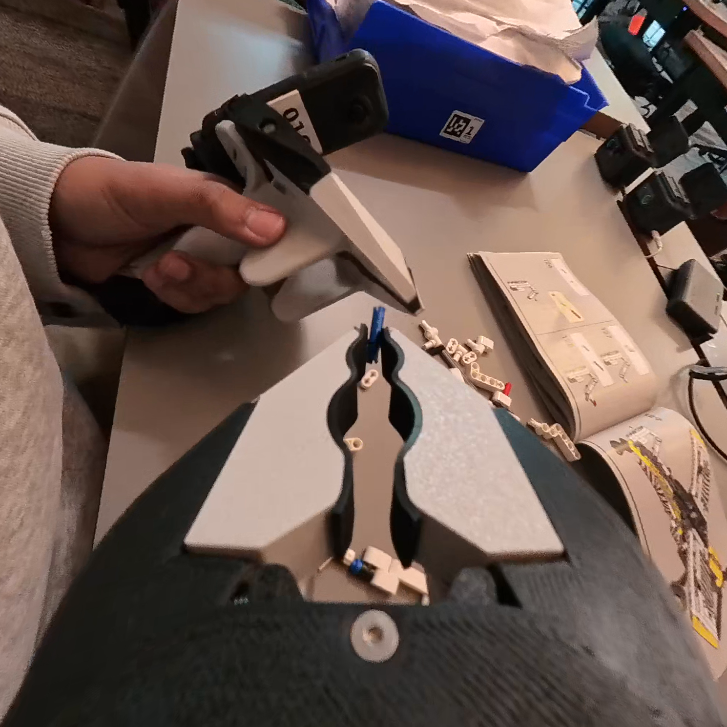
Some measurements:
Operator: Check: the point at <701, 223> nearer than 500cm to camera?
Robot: Yes
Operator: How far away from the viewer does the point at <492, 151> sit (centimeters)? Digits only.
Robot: 45.2
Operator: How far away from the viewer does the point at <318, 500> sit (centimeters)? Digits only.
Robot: 7.2
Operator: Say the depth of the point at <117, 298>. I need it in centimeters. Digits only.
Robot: 21.4
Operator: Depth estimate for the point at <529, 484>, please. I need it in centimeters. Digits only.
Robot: 7.4
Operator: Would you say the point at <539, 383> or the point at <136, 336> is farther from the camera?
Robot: point at <539, 383>
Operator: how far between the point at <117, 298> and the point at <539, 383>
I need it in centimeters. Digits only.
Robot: 30.4
